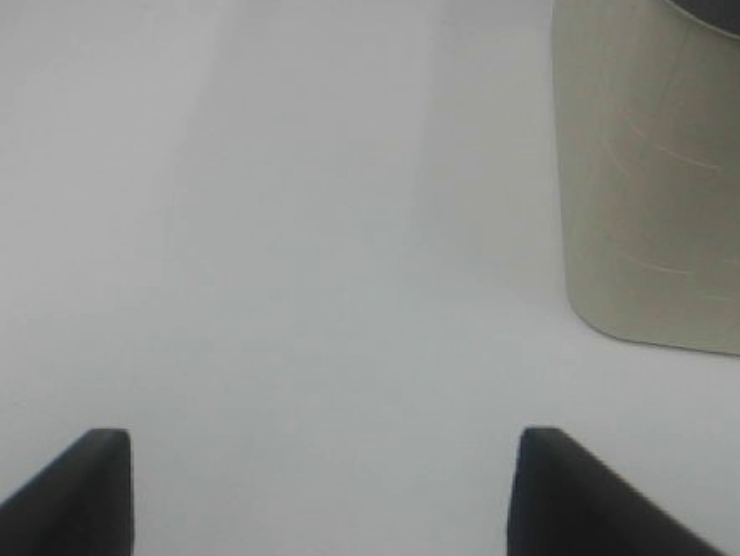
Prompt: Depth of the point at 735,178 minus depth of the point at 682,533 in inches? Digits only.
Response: 10

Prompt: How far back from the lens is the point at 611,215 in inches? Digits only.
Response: 16

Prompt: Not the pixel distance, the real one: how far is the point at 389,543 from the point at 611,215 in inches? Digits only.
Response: 7

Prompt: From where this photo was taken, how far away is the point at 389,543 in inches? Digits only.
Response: 14

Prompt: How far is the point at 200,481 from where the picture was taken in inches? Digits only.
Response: 15

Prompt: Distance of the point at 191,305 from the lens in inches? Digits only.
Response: 17

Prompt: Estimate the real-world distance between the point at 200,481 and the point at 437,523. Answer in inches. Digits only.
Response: 4

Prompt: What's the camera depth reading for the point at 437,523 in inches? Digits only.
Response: 15

